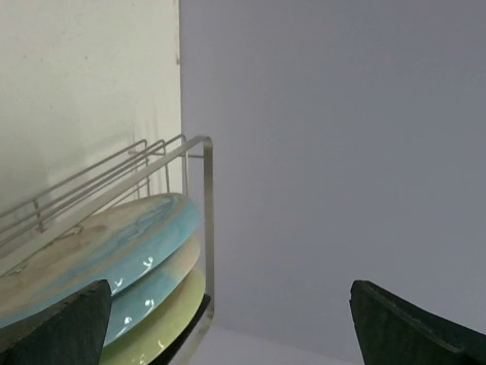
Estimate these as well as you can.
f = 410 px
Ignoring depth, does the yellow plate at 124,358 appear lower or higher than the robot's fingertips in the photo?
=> Lower.
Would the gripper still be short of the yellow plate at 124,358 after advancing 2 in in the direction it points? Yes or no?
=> No.
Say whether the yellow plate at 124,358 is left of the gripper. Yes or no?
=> Yes.
